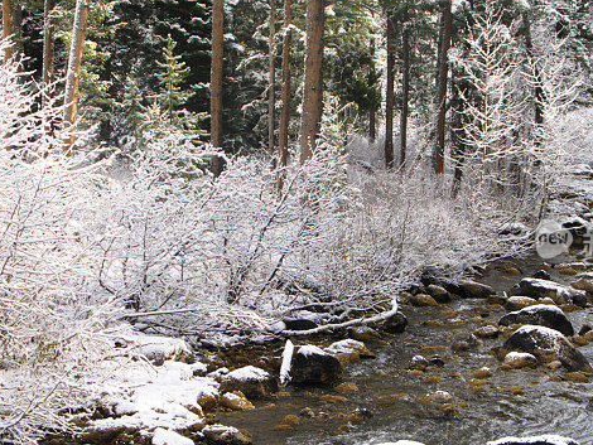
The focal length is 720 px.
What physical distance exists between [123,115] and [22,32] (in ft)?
24.5

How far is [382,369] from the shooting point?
980 cm

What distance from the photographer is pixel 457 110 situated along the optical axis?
23.8 meters

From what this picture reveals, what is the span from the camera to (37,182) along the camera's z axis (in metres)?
6.01

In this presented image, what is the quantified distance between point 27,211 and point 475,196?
1483cm

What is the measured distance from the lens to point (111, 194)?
8.83 metres

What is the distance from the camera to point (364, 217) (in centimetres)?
1348

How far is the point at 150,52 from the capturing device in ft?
85.9

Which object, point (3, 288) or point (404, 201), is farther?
point (404, 201)

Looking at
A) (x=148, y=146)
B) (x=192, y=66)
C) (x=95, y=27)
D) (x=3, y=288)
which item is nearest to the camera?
(x=3, y=288)

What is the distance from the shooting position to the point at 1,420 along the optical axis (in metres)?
5.45

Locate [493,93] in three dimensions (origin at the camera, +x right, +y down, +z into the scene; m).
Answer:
(5.65, -3.68, 20.68)

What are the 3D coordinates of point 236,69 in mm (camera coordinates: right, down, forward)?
(-2144, -5473, 26157)

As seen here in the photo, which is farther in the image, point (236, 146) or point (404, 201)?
point (236, 146)

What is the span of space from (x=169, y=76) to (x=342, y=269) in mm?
12617

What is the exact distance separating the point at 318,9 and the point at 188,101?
1416cm

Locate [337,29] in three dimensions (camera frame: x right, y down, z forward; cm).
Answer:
(117, -548, 2068)

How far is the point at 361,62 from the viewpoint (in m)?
24.5

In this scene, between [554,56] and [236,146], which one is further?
[236,146]

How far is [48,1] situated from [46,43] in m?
2.28

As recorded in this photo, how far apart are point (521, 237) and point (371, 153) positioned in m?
15.7

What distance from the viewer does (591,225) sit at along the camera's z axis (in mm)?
23602

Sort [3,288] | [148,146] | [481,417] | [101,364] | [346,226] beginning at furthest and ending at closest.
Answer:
[346,226], [148,146], [481,417], [101,364], [3,288]
